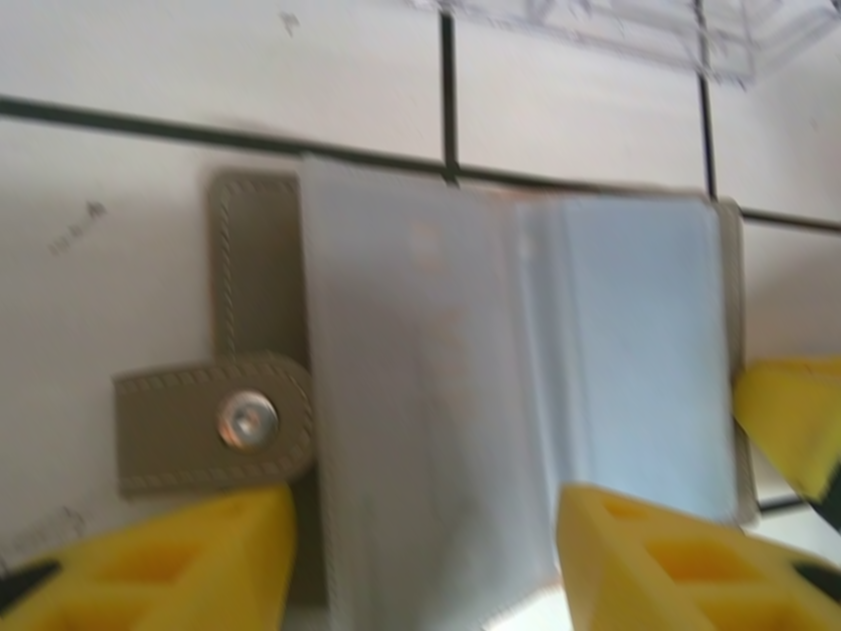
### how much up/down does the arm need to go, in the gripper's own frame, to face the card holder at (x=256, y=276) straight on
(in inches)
1.2 up

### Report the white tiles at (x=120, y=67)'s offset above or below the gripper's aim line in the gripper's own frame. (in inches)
2.8 up

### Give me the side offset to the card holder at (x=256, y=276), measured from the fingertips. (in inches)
1.4 left

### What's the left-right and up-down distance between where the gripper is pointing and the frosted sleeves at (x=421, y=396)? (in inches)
0.0 left, 0.3 up

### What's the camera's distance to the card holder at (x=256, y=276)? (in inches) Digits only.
4.4

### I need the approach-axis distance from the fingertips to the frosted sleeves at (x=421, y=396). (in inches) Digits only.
0.9

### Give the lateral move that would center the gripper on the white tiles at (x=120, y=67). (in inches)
2.5 left

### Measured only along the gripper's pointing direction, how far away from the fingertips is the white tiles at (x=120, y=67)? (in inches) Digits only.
1.9

